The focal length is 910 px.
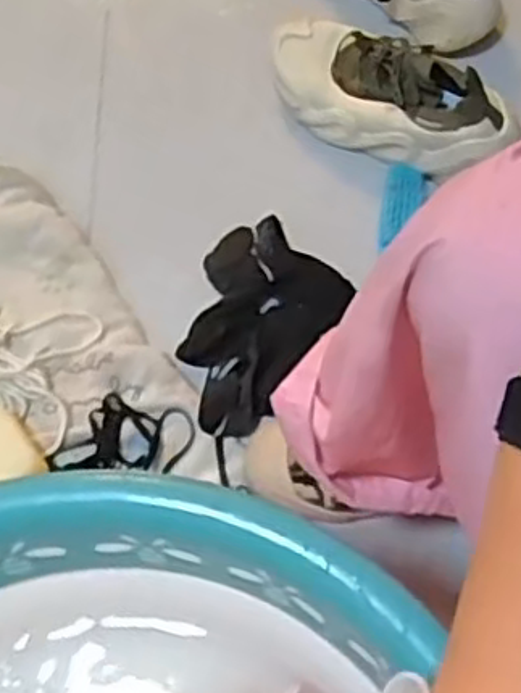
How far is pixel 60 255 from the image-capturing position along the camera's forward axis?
0.84 m

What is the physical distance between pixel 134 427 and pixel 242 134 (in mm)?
293

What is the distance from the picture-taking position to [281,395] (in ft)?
1.91

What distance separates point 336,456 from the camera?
55.0cm

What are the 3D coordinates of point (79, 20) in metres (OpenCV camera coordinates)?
(-0.220, -0.398, 1.100)

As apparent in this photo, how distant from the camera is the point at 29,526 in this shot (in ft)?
1.32

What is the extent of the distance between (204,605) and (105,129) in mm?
551

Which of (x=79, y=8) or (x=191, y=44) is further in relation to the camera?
(x=79, y=8)

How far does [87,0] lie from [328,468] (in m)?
0.74

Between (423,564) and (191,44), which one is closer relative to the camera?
(423,564)

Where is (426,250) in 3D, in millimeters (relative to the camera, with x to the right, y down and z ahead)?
(66, -38, 355)

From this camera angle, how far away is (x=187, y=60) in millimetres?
873

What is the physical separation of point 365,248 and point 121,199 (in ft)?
0.76

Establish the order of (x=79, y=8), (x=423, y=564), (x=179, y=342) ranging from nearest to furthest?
(x=423, y=564) < (x=179, y=342) < (x=79, y=8)

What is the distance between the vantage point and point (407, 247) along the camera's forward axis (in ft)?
1.21

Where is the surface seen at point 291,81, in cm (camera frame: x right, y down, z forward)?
(2.8, -25.7, 86.0)

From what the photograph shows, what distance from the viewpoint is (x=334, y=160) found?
86.9 centimetres

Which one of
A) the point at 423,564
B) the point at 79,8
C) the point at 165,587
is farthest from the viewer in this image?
the point at 79,8

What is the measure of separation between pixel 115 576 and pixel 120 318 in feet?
1.34

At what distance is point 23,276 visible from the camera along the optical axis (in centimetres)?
83.5

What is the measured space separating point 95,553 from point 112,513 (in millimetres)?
33

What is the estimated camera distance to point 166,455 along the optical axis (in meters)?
0.78
